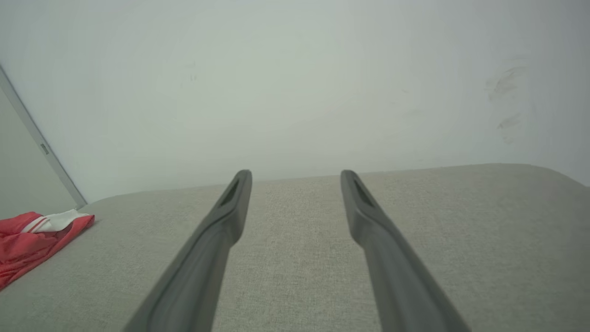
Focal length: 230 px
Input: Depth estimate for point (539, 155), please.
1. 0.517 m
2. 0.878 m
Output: 1
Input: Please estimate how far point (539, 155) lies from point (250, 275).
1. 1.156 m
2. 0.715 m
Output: 2
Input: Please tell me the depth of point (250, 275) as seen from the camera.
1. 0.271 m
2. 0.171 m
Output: 1
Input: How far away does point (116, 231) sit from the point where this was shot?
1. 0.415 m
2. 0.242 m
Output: 1
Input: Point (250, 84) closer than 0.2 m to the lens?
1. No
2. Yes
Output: 1
